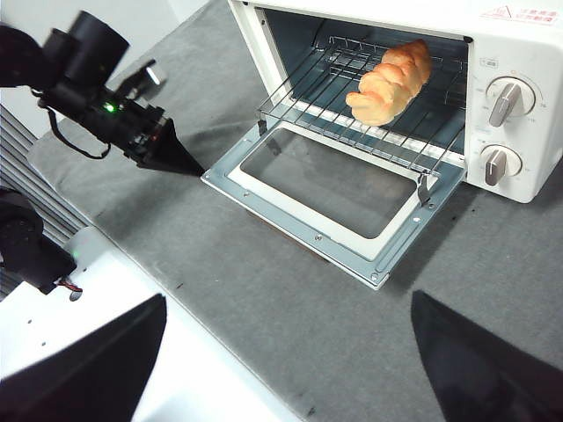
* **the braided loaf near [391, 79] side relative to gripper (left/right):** Right.
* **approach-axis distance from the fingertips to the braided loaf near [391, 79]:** 32.7 centimeters.
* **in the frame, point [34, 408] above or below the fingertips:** Below.
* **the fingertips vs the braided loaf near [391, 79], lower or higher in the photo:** Lower.
